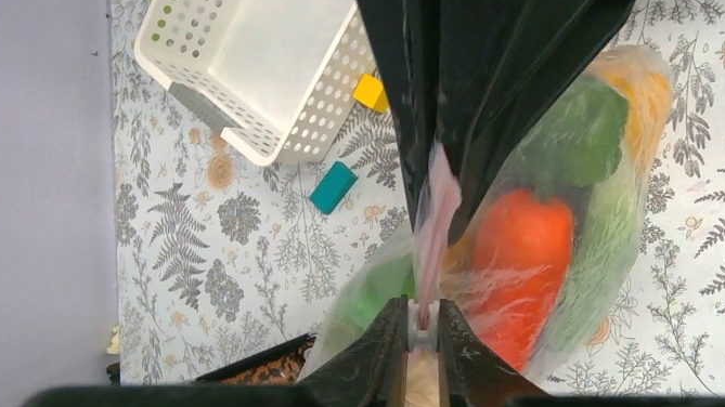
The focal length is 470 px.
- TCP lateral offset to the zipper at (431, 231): Right: 0.3 centimeters
